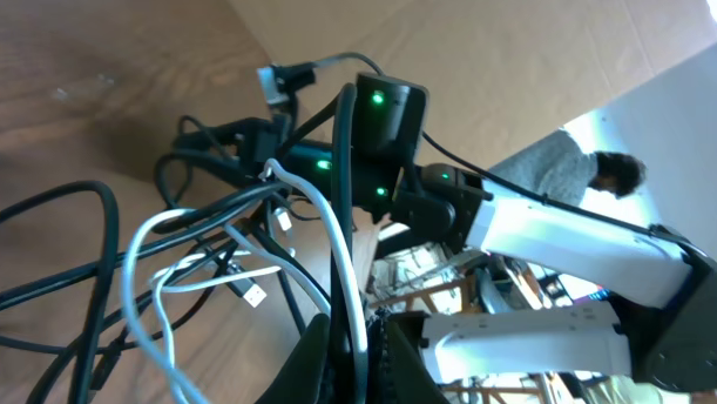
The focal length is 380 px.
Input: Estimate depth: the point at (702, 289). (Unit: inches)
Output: 11.4 inches
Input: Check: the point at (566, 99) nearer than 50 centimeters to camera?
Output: no
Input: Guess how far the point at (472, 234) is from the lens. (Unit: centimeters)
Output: 33.2 centimeters
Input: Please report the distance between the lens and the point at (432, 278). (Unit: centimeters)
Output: 285.0 centimeters
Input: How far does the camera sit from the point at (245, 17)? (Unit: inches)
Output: 33.6 inches
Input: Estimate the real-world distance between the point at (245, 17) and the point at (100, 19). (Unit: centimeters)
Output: 40.4 centimeters
